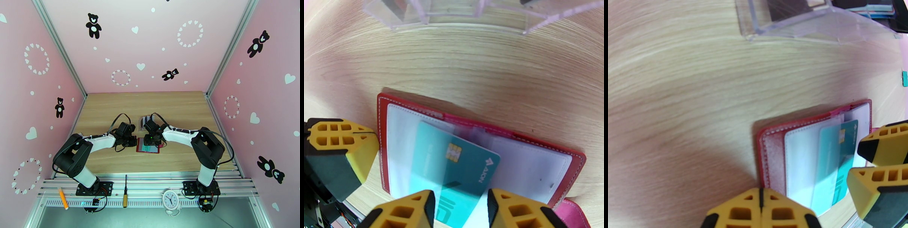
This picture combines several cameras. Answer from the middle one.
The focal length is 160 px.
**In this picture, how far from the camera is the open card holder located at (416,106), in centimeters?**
Depth: 10.1cm.

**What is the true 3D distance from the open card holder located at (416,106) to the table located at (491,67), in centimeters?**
I get 5.3cm.

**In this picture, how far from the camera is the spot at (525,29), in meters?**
I'd estimate 0.072m.

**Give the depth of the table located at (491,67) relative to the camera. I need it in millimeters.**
That's 84mm.

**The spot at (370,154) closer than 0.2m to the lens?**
yes

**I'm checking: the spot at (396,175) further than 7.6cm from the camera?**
yes

